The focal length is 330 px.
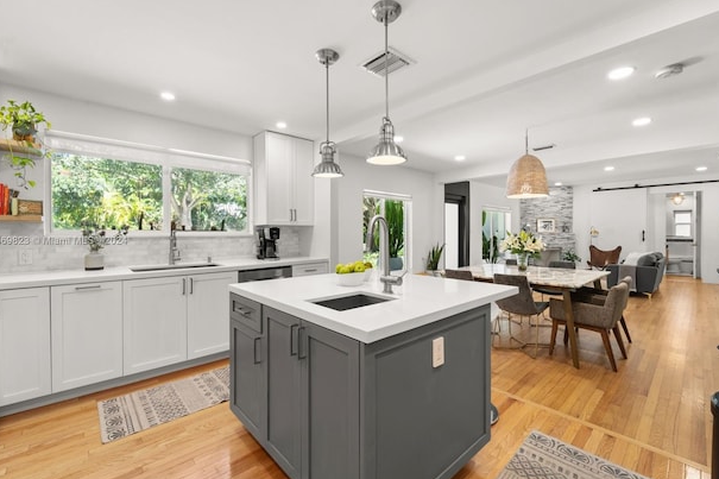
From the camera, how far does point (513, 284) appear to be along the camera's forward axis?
10.8ft

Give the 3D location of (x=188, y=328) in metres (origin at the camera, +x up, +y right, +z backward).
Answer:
(-0.83, -1.60, -3.03)

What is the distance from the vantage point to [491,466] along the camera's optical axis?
1.80m

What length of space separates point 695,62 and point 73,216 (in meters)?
5.45

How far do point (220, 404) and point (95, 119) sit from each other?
2901 mm

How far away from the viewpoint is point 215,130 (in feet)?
12.9

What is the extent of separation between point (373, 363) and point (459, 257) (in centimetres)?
708

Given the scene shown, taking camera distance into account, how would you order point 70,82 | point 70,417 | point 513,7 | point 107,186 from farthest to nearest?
point 107,186, point 70,82, point 70,417, point 513,7

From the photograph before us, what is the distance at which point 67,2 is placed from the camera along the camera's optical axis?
5.97 feet

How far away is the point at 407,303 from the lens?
1.57 m

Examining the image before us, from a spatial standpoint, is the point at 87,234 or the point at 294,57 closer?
the point at 294,57

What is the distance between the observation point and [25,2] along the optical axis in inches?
71.0

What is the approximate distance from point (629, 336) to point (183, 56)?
16.4ft

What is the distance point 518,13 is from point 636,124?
3220 mm

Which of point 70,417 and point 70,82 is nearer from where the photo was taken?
point 70,417

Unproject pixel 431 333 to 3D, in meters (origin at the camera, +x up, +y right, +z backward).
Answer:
(-0.41, 0.32, -1.45)

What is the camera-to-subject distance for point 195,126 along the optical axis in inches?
149

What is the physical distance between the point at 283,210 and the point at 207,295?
55.4 inches

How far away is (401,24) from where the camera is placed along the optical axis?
6.72 ft

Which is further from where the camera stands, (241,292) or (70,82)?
(70,82)

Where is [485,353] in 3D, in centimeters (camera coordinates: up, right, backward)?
(-62, 69, -179)

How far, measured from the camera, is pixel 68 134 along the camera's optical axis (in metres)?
3.00

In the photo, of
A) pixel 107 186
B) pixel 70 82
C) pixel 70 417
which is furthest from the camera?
pixel 107 186
